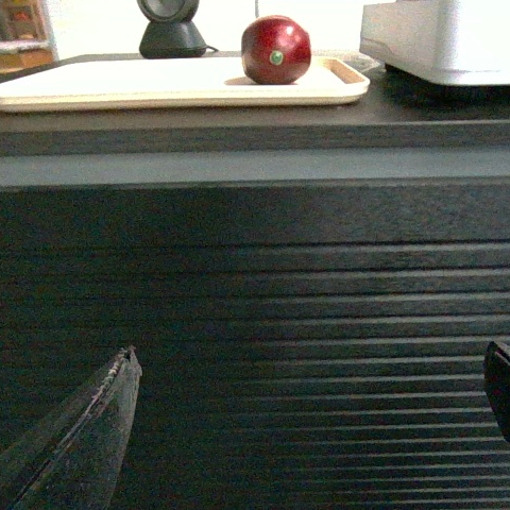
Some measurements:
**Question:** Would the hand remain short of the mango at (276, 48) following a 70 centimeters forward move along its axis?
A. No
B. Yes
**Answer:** A

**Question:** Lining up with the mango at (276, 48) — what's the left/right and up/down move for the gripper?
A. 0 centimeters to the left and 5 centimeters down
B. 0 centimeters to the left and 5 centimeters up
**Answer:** B

